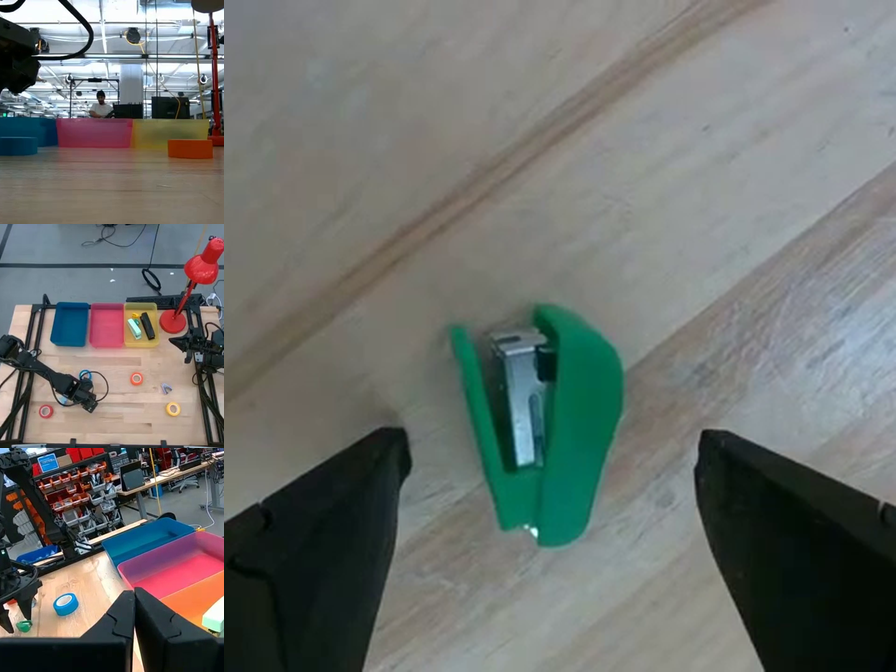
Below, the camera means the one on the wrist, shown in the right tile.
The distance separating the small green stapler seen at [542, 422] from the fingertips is 1.5 centimetres.
